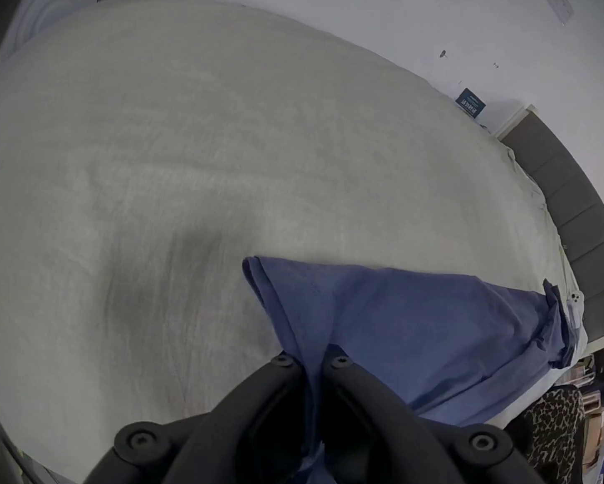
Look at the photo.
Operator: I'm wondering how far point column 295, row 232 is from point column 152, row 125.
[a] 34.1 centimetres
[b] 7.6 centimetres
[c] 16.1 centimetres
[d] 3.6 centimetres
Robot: c
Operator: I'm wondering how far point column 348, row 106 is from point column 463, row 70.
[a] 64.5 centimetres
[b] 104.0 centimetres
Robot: b
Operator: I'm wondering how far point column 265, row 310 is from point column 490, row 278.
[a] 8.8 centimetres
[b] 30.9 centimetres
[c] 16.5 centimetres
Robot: b
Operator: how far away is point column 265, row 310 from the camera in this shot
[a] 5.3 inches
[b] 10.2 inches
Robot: a
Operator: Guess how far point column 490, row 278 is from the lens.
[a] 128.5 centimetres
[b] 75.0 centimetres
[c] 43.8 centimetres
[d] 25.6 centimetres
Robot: d
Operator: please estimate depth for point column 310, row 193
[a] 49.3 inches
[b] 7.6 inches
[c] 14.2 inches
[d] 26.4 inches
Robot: b
